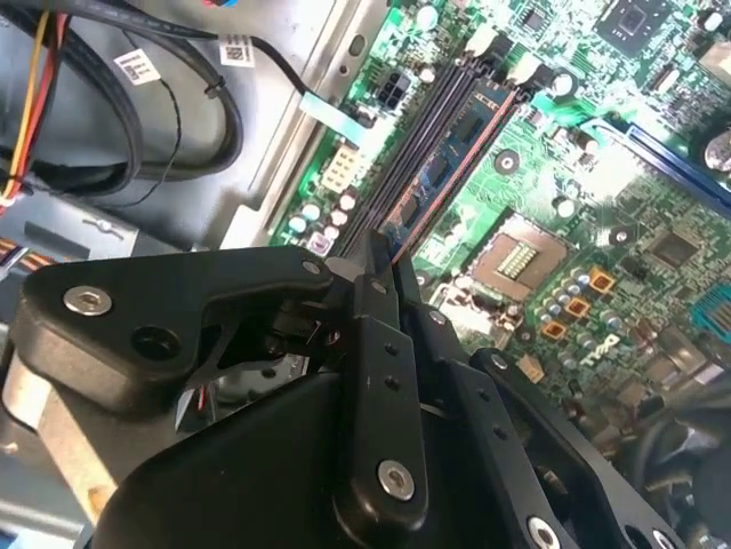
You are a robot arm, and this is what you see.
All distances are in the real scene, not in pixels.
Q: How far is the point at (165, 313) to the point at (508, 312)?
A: 212 millimetres
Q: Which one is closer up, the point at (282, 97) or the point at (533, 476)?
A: The point at (533, 476)
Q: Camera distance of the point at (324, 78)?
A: 204 millimetres
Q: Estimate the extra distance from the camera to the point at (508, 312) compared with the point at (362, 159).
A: 49 millimetres
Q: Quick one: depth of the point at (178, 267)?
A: 87 millimetres
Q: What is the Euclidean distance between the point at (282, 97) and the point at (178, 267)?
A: 150 millimetres
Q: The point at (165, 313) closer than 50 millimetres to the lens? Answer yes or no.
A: No
